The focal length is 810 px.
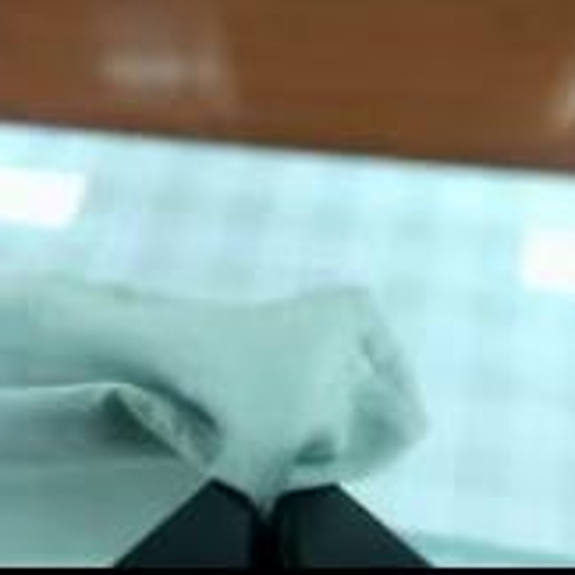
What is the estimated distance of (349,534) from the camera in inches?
5.59

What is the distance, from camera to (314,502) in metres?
0.16

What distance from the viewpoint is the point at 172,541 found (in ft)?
0.45

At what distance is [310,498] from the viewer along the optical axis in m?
0.16

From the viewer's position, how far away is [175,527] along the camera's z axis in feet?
0.47
